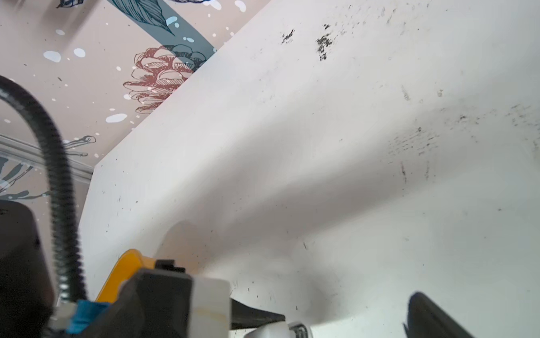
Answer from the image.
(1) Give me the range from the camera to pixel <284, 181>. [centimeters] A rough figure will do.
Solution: 36 centimeters.
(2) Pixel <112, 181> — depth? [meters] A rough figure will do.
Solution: 0.75 meters.
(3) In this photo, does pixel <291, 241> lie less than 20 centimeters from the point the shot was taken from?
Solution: Nope.
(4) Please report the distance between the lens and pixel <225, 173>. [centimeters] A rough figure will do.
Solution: 44 centimeters.
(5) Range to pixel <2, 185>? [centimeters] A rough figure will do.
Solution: 76 centimeters.
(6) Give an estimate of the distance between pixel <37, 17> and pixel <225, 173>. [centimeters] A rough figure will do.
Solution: 53 centimeters.
